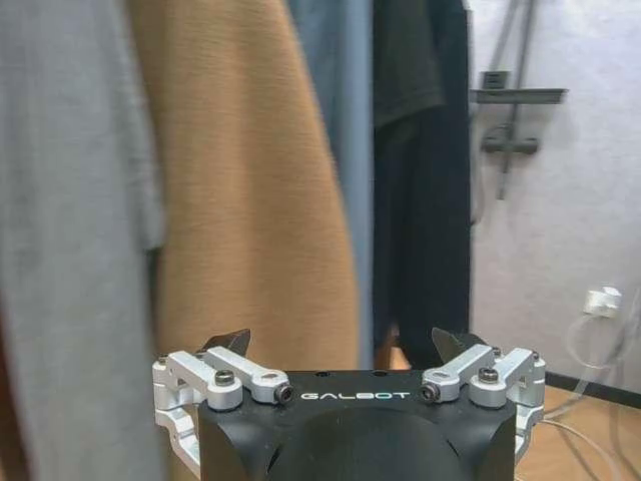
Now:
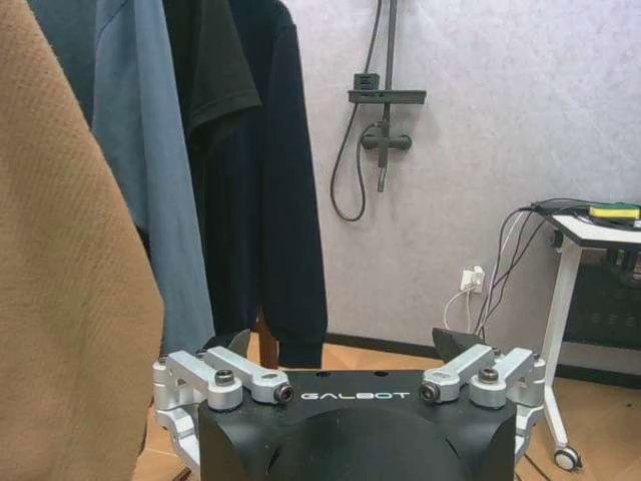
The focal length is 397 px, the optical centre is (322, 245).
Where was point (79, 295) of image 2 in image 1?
[304, 307]
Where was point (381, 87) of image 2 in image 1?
[510, 86]
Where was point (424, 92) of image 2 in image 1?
[561, 91]
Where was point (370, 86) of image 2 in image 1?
[498, 85]
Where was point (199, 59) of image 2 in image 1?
[389, 54]
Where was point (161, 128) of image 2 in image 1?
[361, 128]
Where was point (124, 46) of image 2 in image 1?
[332, 41]
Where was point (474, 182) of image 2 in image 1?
[614, 193]
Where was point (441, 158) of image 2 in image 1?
[574, 165]
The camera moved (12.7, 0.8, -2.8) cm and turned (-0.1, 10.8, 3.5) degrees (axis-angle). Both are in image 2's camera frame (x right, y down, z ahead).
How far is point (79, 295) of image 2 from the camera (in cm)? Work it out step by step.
Match in image 1: (304, 307)
Lens distortion: small
Without the rotation = (304, 307) rotated by (0.1, -10.8, -3.5) degrees = (231, 311)
Shift in x = 231 − 79 = 152 px
Pixels from centre = 231 − 322 = -91 px
Depth = (focal length × move right − pixels from centre × move ahead) / shift = (397 × 12.7 − (-91) × (-2.8)) / 152 = (5041.9 − 254.8) / 152 = 4787.1 / 152 = 31.5 cm
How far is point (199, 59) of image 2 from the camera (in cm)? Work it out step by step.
Match in image 1: (389, 54)
Lens distortion: small
Without the rotation = (389, 54) rotated by (0.1, -10.8, -3.5) degrees = (302, 54)
Shift in x = 302 − 199 = 103 px
Pixels from centre = 302 − 322 = -20 px
Depth = (focal length × move right − pixels from centre × move ahead) / shift = (397 × 12.7 − (-20) × (-2.8)) / 103 = (5041.9 − 56) / 103 = 4985.9 / 103 = 48.4 cm
